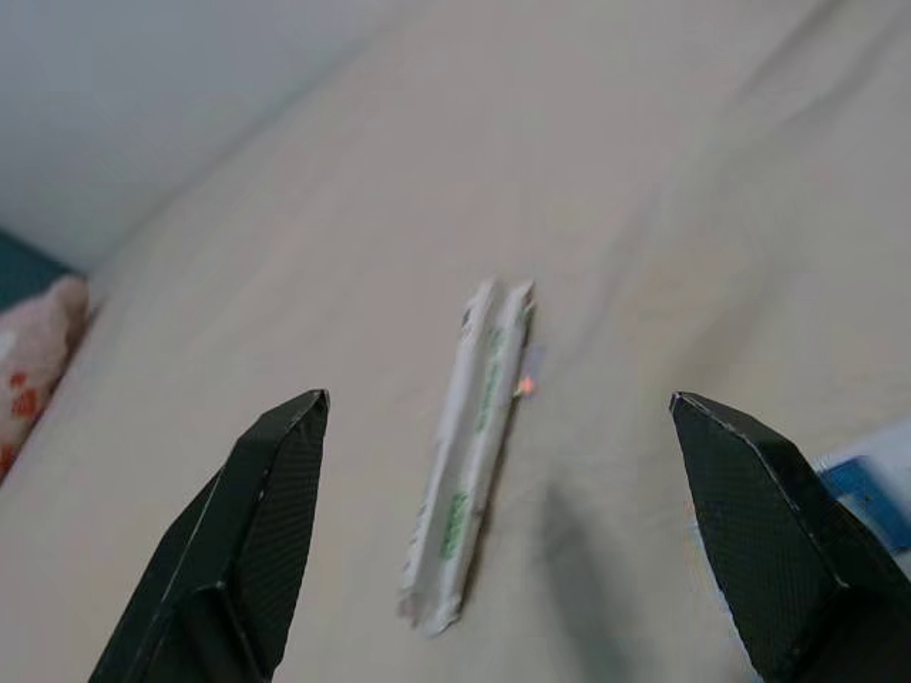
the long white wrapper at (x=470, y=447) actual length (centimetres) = 14.4
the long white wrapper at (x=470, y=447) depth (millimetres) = 216
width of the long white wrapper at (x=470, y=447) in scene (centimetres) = 2.4
